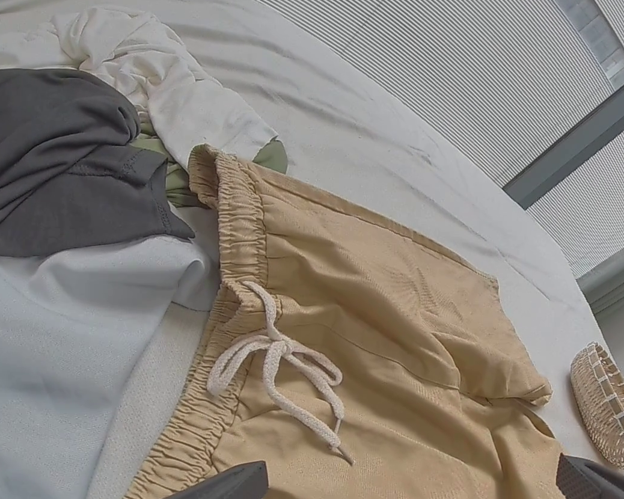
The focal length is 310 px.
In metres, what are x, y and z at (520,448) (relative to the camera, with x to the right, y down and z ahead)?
(0.202, 0.200, 0.224)

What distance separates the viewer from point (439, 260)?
0.41 meters

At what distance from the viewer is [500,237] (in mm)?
664

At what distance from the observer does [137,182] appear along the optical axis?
21.1cm

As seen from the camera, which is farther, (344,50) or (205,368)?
(344,50)

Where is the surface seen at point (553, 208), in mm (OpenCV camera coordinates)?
(1098, -242, 1175)

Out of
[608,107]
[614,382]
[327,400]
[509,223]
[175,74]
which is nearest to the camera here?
[327,400]

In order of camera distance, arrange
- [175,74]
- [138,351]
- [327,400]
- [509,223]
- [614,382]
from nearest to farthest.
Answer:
1. [138,351]
2. [327,400]
3. [175,74]
4. [614,382]
5. [509,223]

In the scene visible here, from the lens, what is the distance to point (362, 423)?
7.90 inches

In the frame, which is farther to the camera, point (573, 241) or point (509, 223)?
point (573, 241)

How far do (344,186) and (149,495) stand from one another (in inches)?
14.69

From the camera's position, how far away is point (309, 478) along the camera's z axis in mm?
159

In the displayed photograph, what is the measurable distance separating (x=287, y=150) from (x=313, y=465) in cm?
34.2

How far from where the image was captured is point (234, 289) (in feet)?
0.62

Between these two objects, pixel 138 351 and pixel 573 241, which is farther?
pixel 573 241

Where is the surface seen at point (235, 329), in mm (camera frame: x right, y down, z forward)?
(-48, 47, 192)

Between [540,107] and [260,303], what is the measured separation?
4.672ft

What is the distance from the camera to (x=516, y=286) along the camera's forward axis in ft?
1.74

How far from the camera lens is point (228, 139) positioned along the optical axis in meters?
0.30

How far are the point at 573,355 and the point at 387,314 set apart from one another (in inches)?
23.94

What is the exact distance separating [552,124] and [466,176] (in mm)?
672

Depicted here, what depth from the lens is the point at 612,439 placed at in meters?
0.27

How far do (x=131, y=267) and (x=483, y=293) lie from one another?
44.5 cm
